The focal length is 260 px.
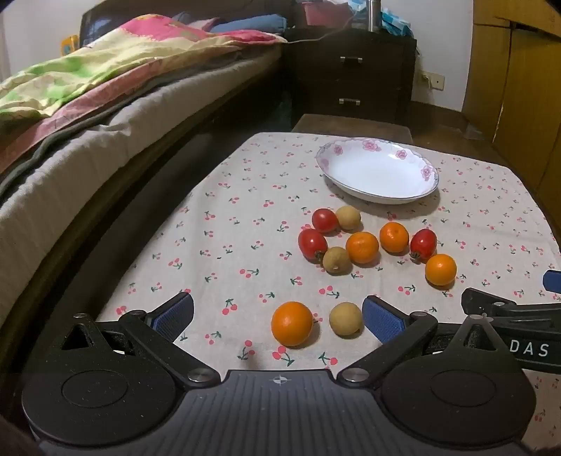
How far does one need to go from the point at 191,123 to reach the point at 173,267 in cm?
28.0

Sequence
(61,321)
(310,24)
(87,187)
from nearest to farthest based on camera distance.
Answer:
1. (61,321)
2. (87,187)
3. (310,24)

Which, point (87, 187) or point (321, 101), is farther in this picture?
point (321, 101)

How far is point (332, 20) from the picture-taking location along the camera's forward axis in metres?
0.931

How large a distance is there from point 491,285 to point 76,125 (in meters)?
0.497

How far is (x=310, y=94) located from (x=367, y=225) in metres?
0.963

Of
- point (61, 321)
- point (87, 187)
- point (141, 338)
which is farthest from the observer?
point (87, 187)

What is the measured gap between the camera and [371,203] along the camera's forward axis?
0.336m

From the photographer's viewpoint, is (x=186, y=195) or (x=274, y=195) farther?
(x=186, y=195)

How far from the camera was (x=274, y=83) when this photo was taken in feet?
2.795

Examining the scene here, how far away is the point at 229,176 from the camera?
39.6 centimetres

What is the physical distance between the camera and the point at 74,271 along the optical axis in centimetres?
19.7

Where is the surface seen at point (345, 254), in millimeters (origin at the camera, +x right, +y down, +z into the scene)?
(64, 16, 251)

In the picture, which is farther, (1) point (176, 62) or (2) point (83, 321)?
(1) point (176, 62)

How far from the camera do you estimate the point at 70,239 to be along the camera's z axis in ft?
0.674

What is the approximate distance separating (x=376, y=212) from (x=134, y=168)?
320mm

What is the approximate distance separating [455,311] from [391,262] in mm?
89

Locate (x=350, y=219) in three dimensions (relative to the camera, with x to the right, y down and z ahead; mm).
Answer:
(80, -21, 289)

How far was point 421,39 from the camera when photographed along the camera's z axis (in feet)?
3.222

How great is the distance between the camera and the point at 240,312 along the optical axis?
22.9cm

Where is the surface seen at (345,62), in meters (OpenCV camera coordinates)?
(0.273, -0.734, 0.897)

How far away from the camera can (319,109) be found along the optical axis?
42.59 inches

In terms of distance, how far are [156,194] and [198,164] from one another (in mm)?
123
